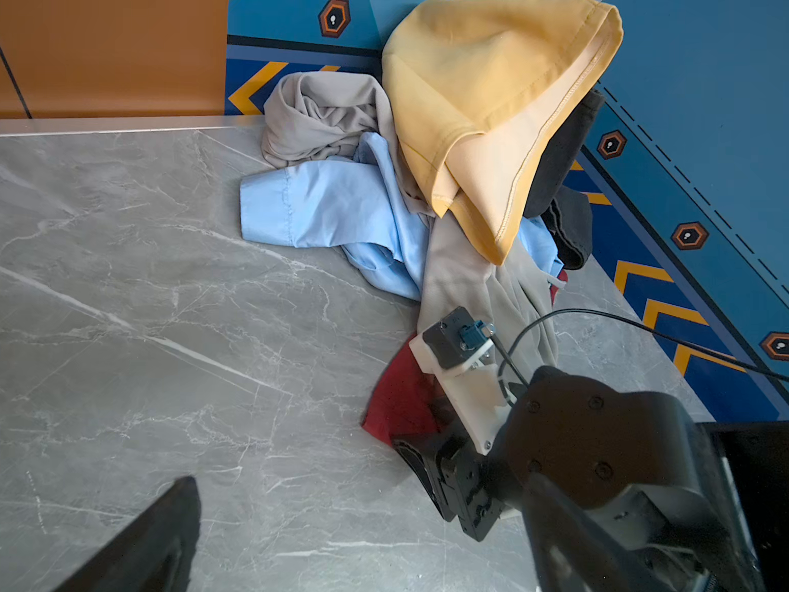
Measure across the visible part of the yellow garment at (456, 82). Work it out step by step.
Physical span ≈ 22.9 cm
Opposite edges: (386, 45), (552, 134)
Apparent span = √((552 − 386)² + (134 − 45)²) = 188 px
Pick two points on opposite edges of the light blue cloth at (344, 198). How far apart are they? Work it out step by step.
Physical span ≈ 19.1 cm
Opposite edges: (271, 171), (428, 229)
Apparent span = √((428 − 271)² + (229 − 171)²) = 167 px
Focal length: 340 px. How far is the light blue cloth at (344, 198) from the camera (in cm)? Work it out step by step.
Distance = focal length × physical span ÷ apparent span = 340 × 19.1 ÷ 167 = 38.9 cm
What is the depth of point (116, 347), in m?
0.282
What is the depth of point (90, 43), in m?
0.337
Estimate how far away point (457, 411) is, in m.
0.254
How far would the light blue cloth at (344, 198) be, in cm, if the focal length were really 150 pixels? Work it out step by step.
Distance = focal length × physical span ÷ apparent span = 150 × 19.1 ÷ 167 = 17.2 cm
